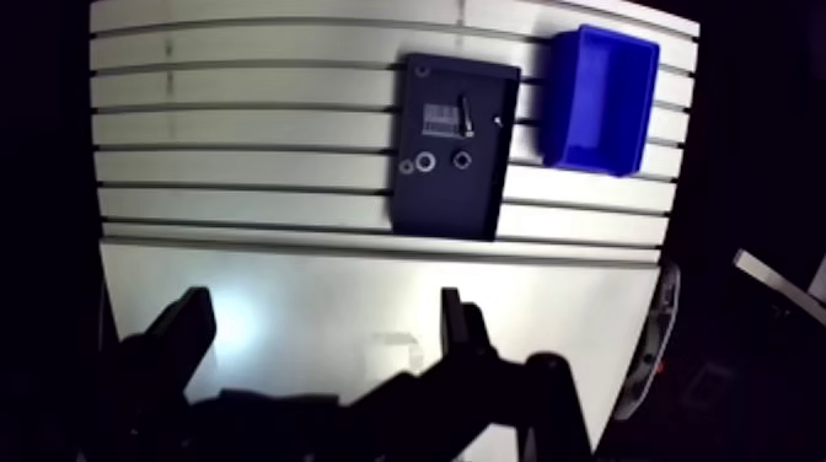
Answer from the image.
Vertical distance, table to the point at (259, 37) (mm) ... 0
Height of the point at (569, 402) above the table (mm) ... 466
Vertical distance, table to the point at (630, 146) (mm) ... 55
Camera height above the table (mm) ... 547
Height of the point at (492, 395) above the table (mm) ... 451
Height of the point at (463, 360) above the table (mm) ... 448
